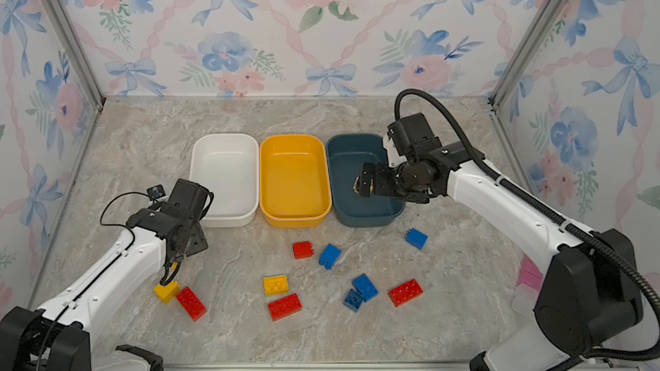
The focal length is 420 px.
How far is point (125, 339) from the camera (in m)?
0.821
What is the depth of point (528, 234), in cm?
50.7
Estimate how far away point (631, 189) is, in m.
0.800
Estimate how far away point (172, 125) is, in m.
1.168
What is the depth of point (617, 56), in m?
0.843
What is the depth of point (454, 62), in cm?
116.6
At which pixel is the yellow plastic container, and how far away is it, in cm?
(295, 173), 106.4 cm
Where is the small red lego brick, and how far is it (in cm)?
(302, 250), 93.7 cm
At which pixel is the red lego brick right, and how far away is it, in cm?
(411, 290), 86.2 cm
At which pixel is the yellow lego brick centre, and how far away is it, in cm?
(276, 285), 88.2 cm
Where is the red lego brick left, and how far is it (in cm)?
(189, 301), 84.5 cm
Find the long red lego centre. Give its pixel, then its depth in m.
(279, 309), 0.839 m
